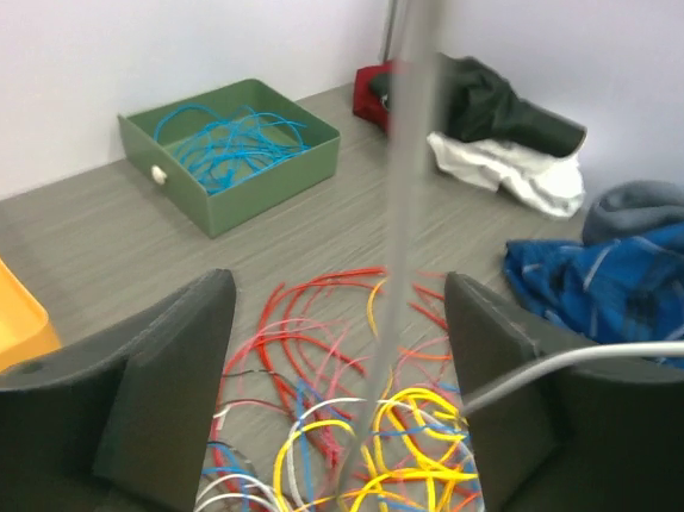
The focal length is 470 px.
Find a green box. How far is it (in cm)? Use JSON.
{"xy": [218, 213], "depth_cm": 48.3}
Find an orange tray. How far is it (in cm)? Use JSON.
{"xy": [13, 320], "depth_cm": 40.0}
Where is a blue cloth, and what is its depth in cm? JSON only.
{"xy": [657, 285], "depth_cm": 39.8}
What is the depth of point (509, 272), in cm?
49.6
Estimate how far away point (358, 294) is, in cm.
46.7
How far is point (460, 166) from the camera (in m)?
0.60
